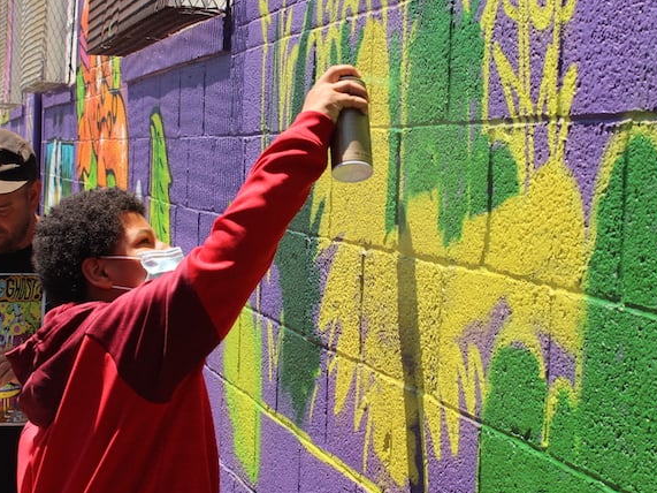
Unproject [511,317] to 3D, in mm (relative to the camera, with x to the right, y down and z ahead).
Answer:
(399, 154, 2259)

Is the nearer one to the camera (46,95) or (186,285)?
(186,285)

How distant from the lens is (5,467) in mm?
3377

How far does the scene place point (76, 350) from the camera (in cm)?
222

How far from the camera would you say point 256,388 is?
3932 mm

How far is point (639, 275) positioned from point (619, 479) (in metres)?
0.38

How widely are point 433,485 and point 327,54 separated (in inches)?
55.2

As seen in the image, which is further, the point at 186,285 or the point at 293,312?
the point at 293,312

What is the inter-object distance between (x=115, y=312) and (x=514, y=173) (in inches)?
35.5

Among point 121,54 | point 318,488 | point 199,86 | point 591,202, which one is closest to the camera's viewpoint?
point 591,202

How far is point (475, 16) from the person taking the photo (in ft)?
7.89

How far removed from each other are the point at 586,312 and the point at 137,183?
4.13 m

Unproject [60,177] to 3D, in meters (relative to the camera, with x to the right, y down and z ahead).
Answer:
(-2.29, -0.59, 8.90)

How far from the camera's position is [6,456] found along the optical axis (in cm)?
337

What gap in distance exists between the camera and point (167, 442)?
2.23 metres

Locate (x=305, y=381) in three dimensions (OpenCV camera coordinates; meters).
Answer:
(-0.08, 0.45, 3.43)

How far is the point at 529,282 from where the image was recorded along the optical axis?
219 centimetres

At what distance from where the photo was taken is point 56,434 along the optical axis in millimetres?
2242

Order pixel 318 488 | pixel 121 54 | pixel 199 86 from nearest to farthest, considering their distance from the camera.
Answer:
pixel 318 488 → pixel 199 86 → pixel 121 54

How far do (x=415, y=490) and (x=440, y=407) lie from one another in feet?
0.89

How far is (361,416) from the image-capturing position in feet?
9.86

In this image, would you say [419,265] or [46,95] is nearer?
[419,265]

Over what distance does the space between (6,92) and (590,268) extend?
1187 centimetres
